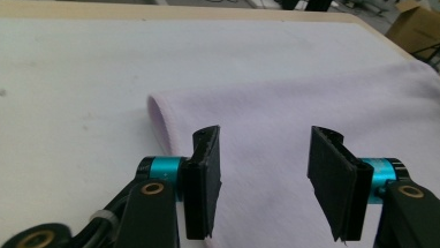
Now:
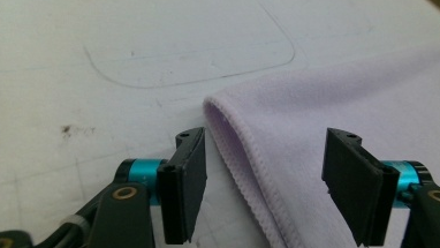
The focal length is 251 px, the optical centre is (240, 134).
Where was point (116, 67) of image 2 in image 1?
hidden
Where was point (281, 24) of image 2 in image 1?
[296, 130]
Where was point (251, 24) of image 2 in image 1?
[268, 136]
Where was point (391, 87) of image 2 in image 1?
hidden
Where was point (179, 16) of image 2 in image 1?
hidden
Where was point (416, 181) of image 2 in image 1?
on the gripper
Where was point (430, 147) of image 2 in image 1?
out of view
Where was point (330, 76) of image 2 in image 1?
hidden
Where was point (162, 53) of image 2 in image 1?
hidden
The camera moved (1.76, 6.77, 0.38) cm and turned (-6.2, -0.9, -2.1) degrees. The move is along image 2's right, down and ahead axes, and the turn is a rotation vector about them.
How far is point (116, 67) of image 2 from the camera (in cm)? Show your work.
Match in image 1: hidden, so can't triangulate
Depth ≈ 13.6 cm
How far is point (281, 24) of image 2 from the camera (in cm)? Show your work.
Match in image 1: (296, 130)
Lens distortion: small
With the camera's turn undone = (296, 130) rotated by (6.2, 0.9, 2.1) degrees = (301, 105)
Parallax in y = 105 - 24 = 81 px
Pixels from centre = 105 - 134 = -29 px
Depth = (focal length · move down - pixels from centre · move ahead) / parallax = (251 · 6.77 - (-29) · 0.38) / 81 = (1699.27 - (-11.02)) / 81 = 1710.29 / 81 = 21.1 cm
